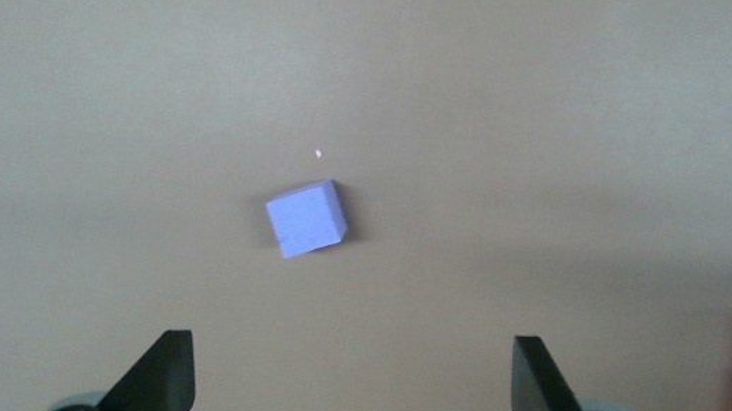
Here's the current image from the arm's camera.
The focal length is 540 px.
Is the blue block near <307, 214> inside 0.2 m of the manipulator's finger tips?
No
